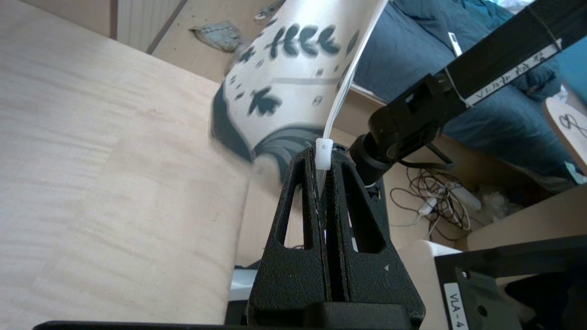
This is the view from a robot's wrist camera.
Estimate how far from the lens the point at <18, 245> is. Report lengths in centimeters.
19 cm

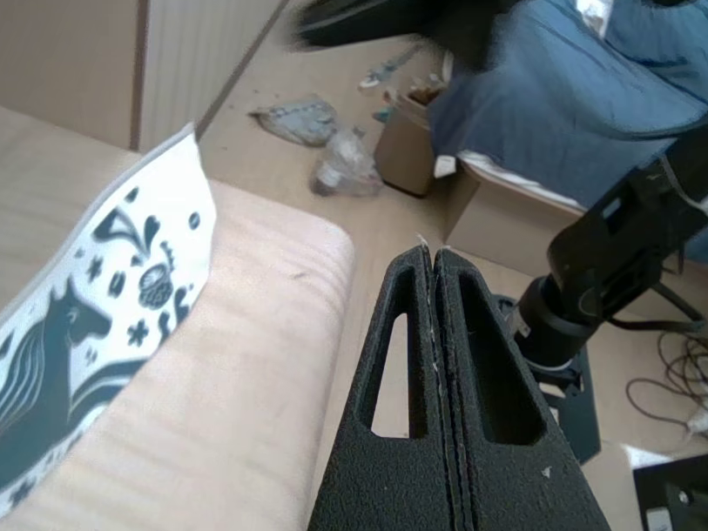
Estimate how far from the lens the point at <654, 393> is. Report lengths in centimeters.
154 cm

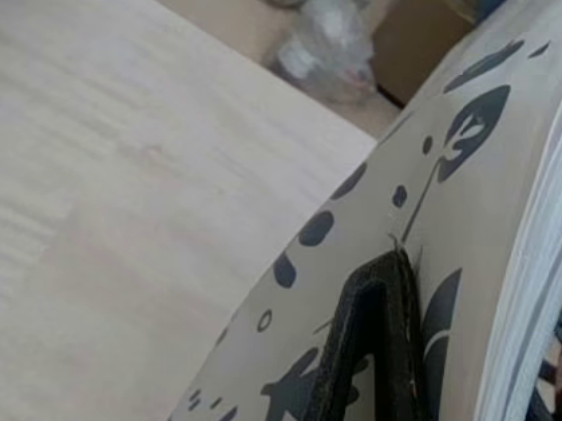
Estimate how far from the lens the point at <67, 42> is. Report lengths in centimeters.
36 cm

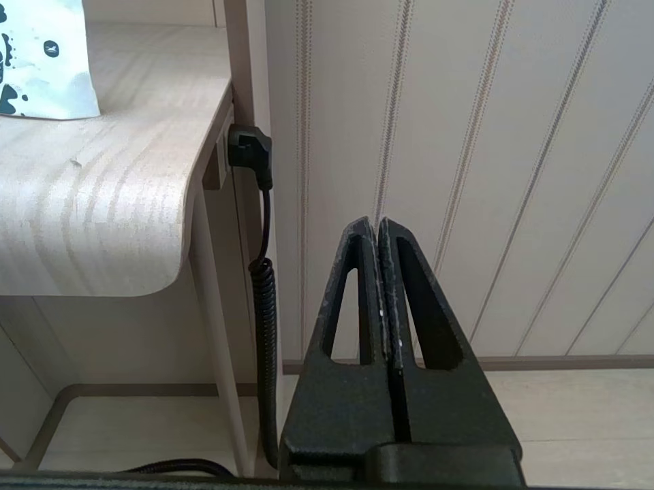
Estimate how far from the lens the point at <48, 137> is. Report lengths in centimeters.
28 cm

